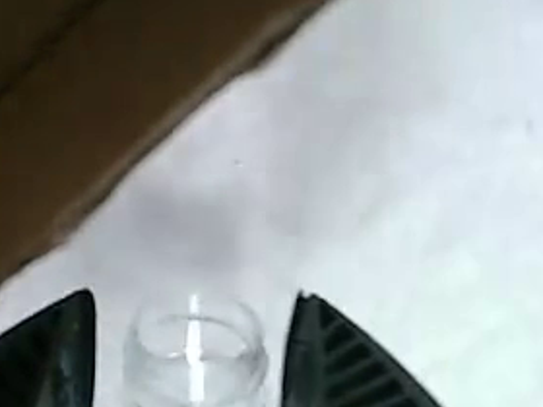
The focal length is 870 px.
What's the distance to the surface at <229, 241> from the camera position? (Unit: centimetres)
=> Approx. 12.9cm
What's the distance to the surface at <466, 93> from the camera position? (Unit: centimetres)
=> Approx. 12.3cm
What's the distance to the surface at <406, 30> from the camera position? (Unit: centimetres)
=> Approx. 11.9cm
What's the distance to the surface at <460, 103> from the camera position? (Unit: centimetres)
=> Approx. 12.3cm
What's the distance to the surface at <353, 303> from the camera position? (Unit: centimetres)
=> Approx. 13.4cm
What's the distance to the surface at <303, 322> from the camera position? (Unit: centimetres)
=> Approx. 11.9cm
